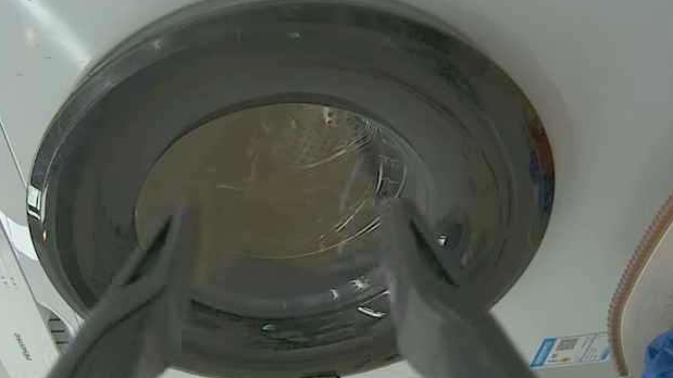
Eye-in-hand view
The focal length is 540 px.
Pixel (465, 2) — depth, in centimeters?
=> Pixel (465, 2) sits about 42.3 centimeters away.
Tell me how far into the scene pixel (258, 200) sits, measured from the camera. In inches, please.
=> About 22.5 inches.
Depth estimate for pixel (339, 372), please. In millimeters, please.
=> Approximately 669 millimeters.
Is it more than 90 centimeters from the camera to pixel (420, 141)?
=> No.
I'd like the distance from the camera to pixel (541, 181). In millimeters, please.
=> The camera is 498 millimeters from pixel (541, 181).
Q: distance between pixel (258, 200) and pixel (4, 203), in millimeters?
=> Looks like 248 millimeters.
